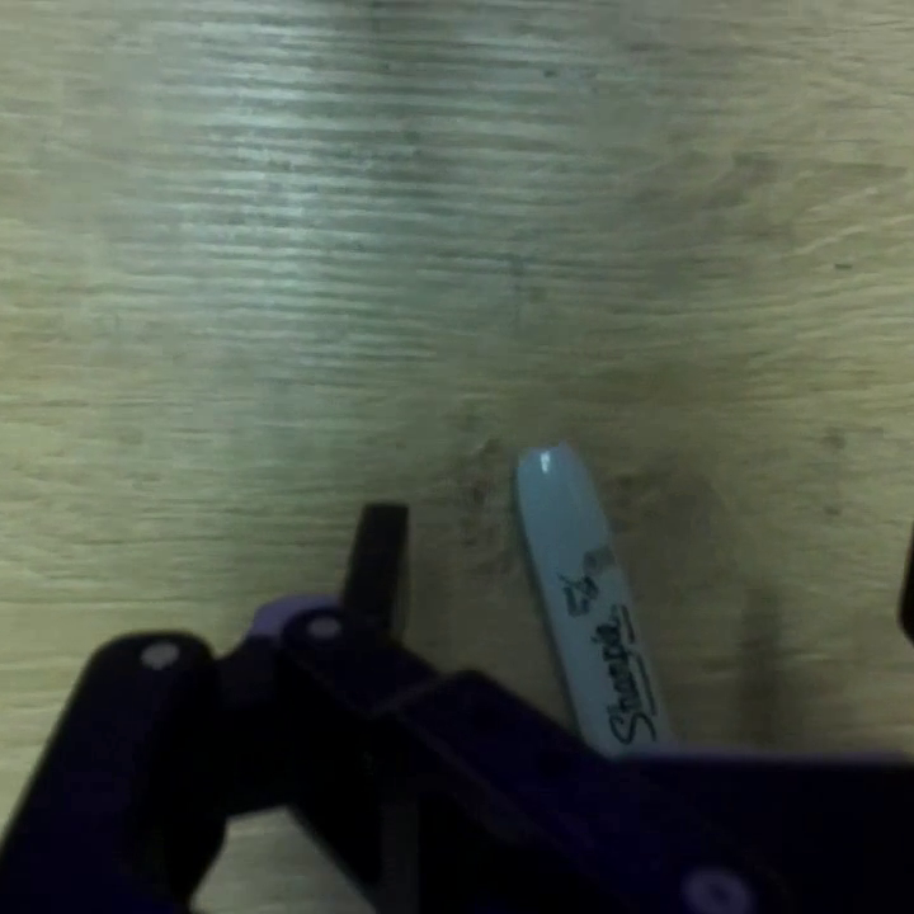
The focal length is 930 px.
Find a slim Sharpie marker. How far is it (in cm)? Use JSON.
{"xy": [592, 609], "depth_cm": 22.0}
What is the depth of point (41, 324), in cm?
22.2
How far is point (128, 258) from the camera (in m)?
0.222
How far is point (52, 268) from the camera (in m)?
0.220
